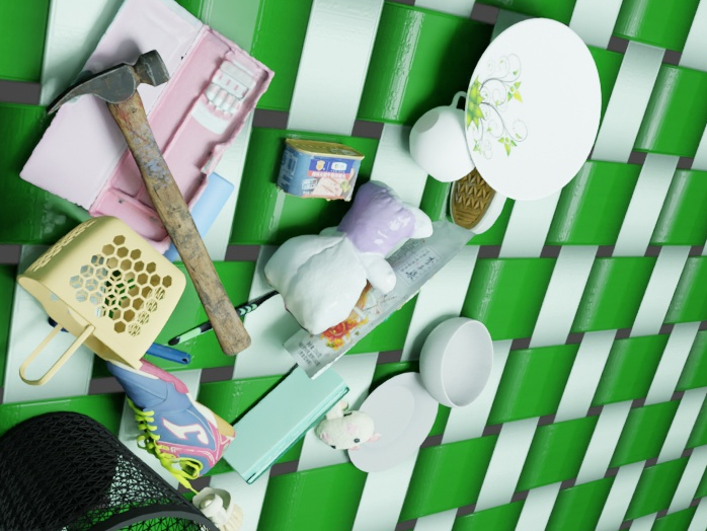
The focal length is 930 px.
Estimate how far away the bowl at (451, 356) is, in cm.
139.6
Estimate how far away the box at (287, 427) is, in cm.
125.3
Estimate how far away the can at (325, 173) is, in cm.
111.1
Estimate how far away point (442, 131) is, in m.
1.157
